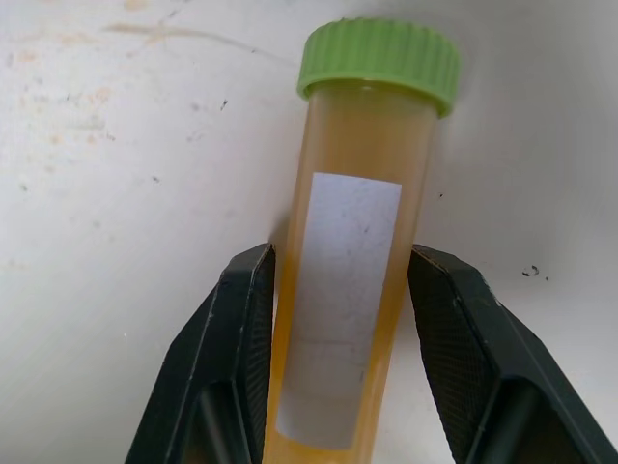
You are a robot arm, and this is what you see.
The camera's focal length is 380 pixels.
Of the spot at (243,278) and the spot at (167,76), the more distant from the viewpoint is the spot at (167,76).
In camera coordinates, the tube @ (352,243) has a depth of 3.2 inches.
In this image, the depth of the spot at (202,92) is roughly 4.1 inches.
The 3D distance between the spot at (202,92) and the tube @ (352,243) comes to 2.4 inches.
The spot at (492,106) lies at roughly 3.8 inches from the camera.
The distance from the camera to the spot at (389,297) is 3.3 inches.
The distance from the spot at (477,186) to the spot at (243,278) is 2.6 inches.
